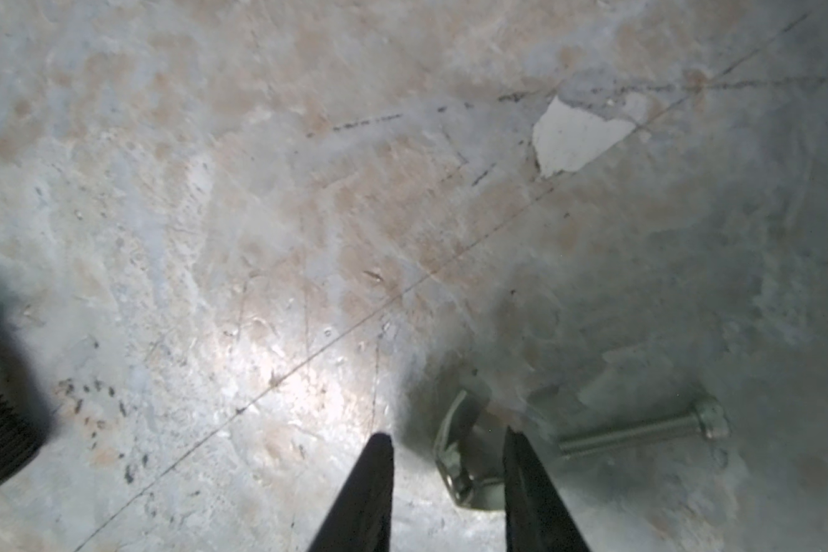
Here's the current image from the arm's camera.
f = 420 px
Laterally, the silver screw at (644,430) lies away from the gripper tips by 4.9 centimeters to the right.
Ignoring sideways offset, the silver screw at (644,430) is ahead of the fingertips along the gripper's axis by 0.6 centimeters.
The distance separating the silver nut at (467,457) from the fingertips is 1.3 centimeters.
